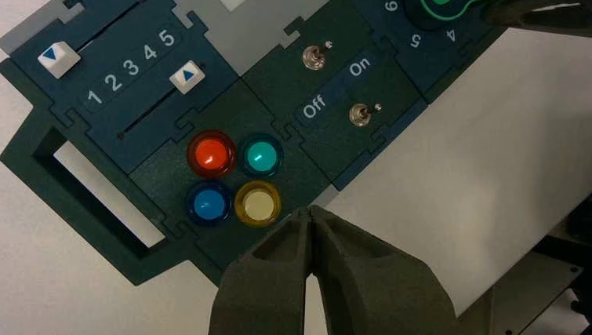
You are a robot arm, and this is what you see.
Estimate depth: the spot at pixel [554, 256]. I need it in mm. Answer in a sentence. The distance from the camera to the spot at pixel [554, 256] is 570 millimetres.
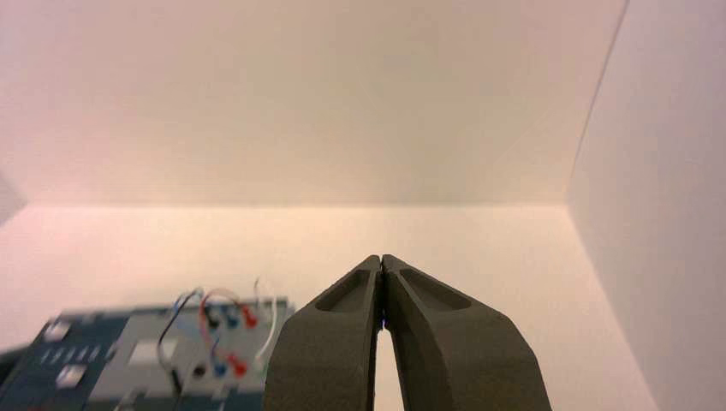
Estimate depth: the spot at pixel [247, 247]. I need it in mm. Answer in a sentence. The distance from the camera to the spot at pixel [247, 247] is 556 millimetres.
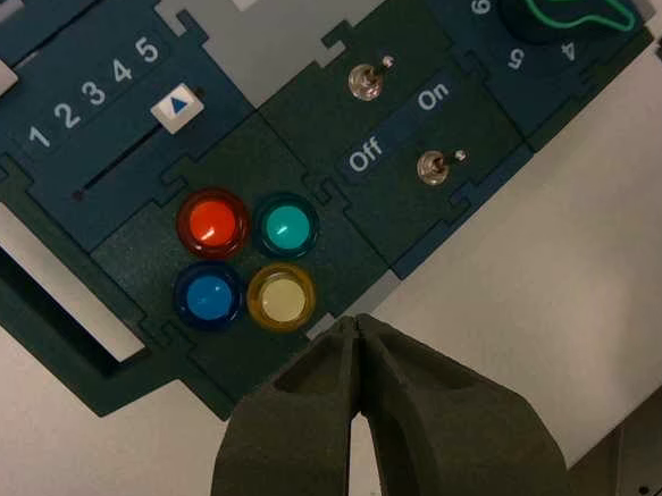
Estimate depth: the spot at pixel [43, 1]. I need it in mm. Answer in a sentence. The distance from the camera to the spot at pixel [43, 1] is 206 millimetres.
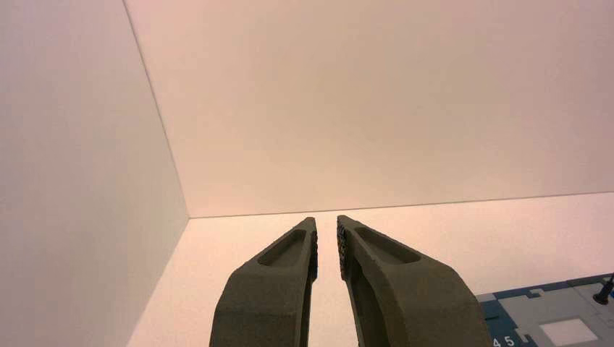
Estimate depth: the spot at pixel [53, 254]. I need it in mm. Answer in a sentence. The distance from the camera to the spot at pixel [53, 254] is 305 millimetres.
